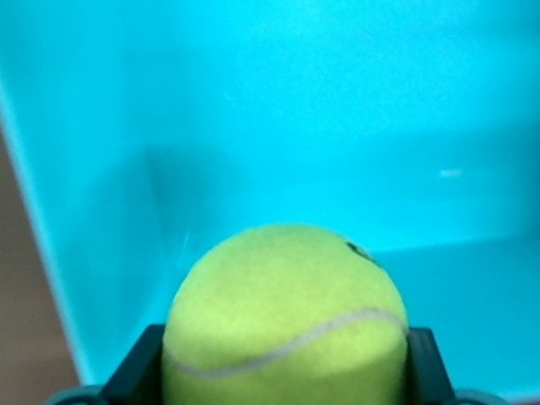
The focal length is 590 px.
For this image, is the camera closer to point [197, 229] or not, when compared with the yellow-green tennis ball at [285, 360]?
Nope.
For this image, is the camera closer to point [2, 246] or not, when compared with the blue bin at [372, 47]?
Nope.
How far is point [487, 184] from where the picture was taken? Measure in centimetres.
About 29.3 centimetres from the camera.
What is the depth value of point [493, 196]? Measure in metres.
It's roughly 0.296 metres from the lens.
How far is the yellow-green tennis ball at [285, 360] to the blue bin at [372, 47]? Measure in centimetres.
Looks like 17.2 centimetres.
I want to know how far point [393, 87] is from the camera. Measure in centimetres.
Point [393, 87] sits about 26.9 centimetres away.
